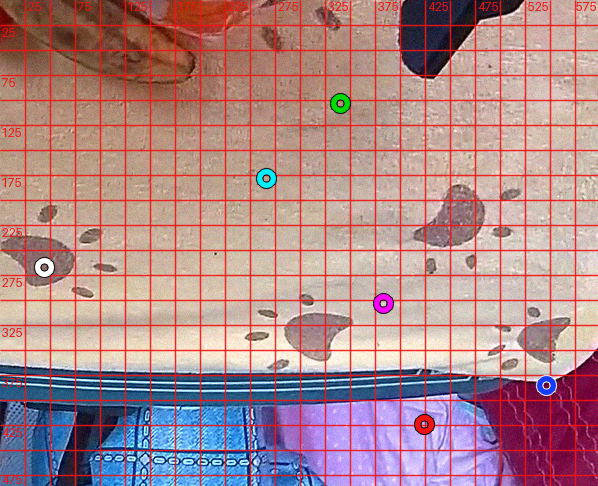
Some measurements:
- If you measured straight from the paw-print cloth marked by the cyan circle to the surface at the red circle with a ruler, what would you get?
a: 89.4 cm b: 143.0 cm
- a
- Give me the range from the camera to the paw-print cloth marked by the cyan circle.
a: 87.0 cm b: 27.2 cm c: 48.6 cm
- b
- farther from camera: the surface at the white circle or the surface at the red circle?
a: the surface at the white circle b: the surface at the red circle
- b
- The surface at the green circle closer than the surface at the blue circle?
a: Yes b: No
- a
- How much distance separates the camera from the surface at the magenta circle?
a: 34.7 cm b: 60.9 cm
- a
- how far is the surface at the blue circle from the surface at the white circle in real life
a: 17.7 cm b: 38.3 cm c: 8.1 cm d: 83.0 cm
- d
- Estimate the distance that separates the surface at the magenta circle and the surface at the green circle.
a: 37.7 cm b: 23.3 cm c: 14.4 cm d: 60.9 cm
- c
